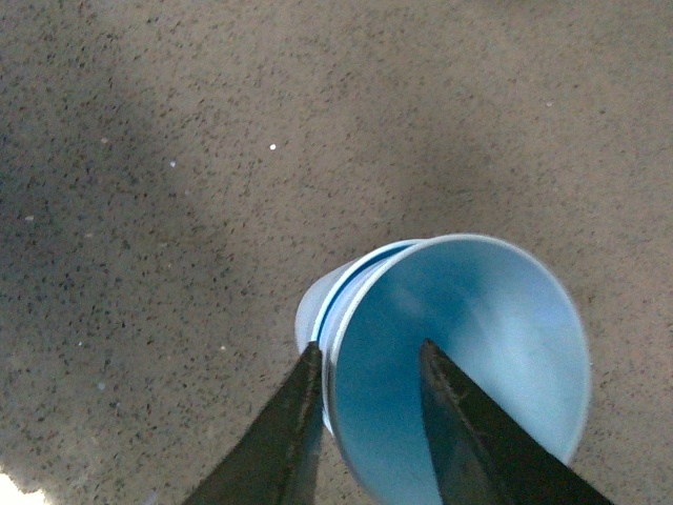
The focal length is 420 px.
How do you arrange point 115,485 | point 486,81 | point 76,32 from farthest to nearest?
point 486,81
point 76,32
point 115,485

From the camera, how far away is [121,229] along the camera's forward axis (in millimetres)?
198

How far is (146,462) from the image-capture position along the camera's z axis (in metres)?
0.183

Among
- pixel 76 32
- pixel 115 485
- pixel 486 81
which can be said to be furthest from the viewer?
pixel 486 81

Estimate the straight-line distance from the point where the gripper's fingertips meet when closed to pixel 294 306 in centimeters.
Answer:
11.6

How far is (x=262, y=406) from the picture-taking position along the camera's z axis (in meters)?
0.200

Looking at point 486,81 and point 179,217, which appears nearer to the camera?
point 179,217

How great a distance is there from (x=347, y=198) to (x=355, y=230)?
0.061 ft

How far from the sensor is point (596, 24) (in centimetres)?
31.0

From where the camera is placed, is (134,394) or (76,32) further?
(76,32)

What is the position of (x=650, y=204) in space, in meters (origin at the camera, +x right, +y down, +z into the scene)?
(0.219, -0.037, 0.289)

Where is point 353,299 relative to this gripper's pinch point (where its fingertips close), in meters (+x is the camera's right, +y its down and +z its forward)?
(-0.004, -0.012, 0.000)

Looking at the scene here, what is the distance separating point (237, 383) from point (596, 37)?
1.132 ft

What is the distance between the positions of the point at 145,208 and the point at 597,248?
271 millimetres

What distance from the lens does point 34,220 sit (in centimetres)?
18.9

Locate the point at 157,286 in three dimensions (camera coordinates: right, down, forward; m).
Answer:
(-0.085, 0.014, 0.198)

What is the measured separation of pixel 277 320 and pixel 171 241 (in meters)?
0.064

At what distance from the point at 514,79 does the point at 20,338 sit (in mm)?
315

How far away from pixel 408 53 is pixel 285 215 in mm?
133

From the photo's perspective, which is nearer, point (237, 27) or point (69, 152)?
point (69, 152)

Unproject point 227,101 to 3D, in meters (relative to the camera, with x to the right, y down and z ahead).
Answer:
(-0.058, -0.083, 0.223)

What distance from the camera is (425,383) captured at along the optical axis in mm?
93

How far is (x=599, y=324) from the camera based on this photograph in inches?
10.19

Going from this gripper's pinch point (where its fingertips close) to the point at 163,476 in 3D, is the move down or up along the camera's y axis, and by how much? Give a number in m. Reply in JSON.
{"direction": "down", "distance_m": 0.074}

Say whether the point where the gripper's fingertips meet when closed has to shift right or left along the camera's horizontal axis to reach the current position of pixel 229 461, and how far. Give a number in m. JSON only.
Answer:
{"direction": "left", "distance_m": 0.024}

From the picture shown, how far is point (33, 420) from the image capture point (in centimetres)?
17.6

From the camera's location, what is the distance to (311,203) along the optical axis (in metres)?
0.225
